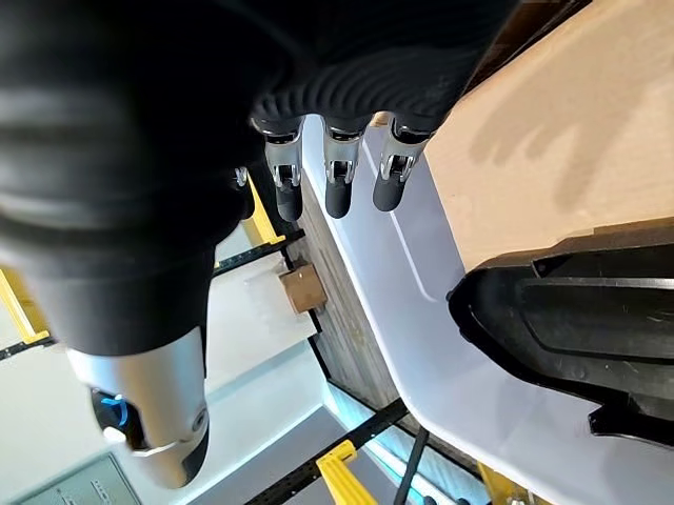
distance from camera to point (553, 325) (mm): 314
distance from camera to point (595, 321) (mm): 277
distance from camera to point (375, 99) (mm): 78
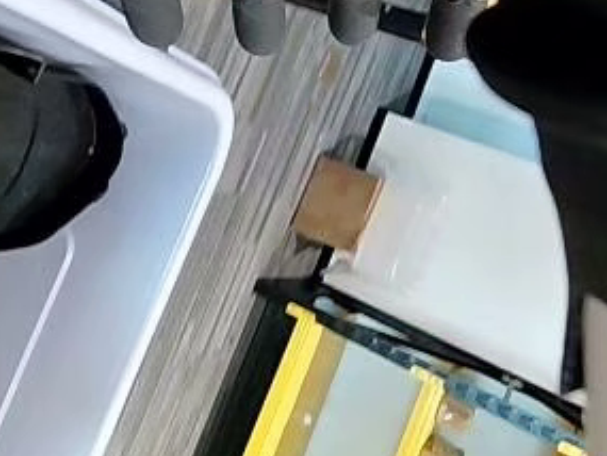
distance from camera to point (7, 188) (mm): 387
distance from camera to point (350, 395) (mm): 1717
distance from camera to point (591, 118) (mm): 55
